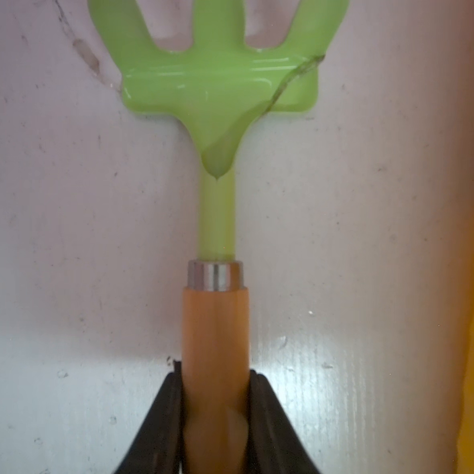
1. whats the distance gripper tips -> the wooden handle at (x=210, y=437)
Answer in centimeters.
I'd put it at 1.9 cm.
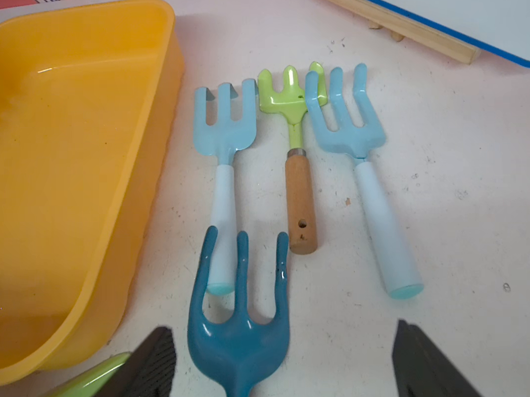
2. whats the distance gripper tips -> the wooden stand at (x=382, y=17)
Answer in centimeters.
I'd put it at 33.9 cm.
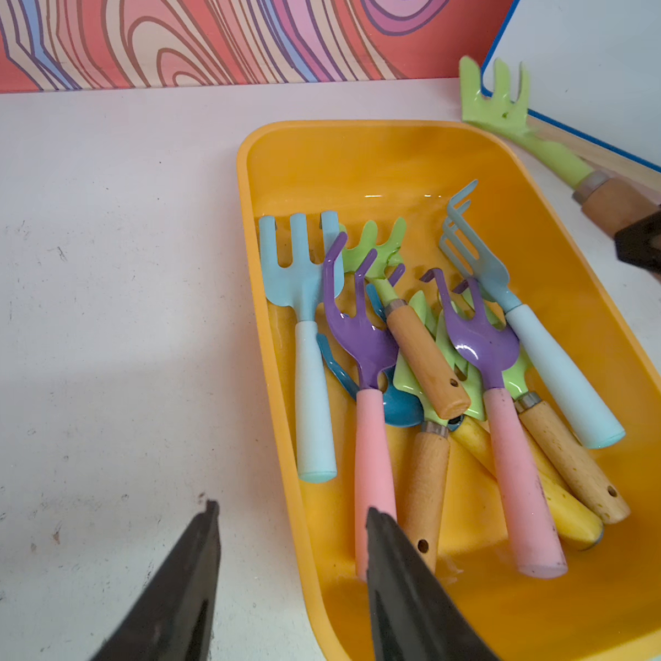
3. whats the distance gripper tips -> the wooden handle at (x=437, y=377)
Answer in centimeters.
I'd put it at 17.6 cm.
